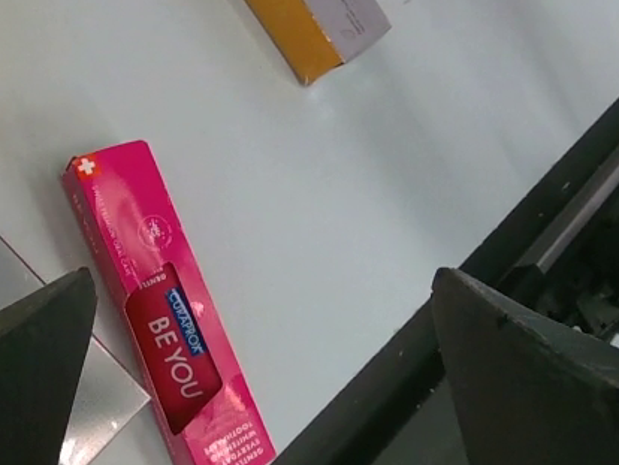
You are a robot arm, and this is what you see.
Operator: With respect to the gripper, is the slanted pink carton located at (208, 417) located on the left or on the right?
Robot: left
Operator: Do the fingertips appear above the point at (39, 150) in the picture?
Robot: no
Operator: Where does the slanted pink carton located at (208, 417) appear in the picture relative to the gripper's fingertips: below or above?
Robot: below
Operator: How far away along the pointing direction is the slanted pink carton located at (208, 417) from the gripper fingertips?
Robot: approximately 12 mm
